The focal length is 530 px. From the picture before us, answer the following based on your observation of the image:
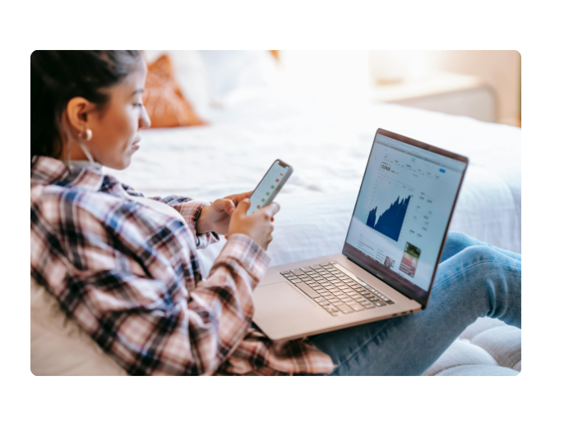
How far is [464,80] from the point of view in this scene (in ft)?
9.97

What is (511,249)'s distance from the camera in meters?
1.40

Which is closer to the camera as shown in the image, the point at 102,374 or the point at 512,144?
the point at 102,374

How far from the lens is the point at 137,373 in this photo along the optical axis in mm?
666

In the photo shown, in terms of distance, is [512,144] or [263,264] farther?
[512,144]

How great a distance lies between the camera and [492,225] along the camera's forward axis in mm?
1365

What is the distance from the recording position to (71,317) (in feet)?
2.20

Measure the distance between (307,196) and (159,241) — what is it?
62 centimetres

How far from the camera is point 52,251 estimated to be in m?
0.65

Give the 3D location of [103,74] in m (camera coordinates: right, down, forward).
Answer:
(-0.23, -0.17, 0.67)

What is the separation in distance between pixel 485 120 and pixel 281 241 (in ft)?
7.95

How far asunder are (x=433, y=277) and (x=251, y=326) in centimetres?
28

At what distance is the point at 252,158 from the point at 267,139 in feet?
0.76

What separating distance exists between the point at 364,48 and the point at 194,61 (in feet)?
4.83

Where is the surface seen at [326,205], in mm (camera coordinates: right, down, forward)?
(97, -17, 1224)

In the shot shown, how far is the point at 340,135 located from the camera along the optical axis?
1.82 meters

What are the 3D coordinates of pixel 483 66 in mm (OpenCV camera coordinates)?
(1189, -873, 3194)

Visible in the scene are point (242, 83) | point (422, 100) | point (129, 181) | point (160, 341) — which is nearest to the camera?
point (160, 341)

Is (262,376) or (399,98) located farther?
(399,98)

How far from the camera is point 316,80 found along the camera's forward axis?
2.88 metres

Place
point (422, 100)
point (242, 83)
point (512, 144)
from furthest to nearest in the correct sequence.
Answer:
point (422, 100)
point (242, 83)
point (512, 144)

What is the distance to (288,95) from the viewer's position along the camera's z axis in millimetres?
2405

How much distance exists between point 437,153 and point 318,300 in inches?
11.4
